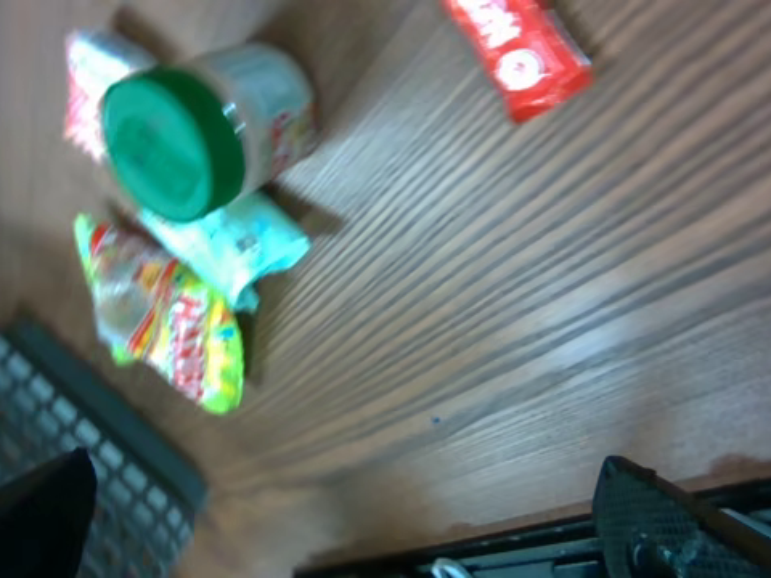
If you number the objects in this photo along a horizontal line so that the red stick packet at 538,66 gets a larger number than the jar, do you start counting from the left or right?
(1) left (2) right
1
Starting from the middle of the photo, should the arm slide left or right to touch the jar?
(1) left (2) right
1
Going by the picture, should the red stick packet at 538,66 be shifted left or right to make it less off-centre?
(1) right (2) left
2
